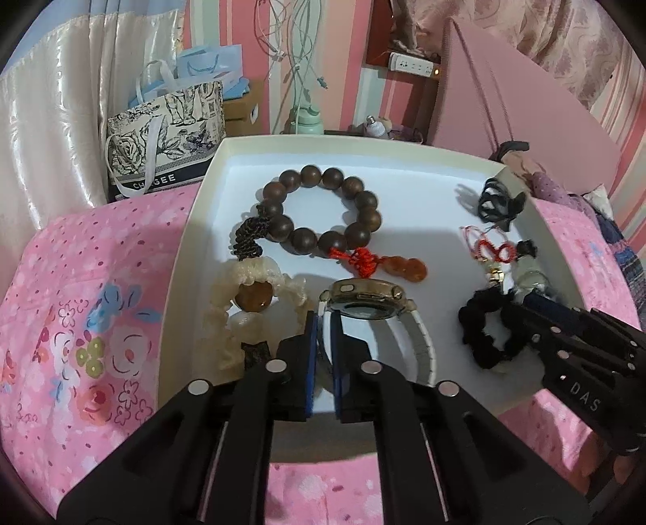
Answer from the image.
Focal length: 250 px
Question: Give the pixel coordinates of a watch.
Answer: (365, 301)

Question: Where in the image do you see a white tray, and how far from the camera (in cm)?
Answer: (190, 226), 14 centimetres

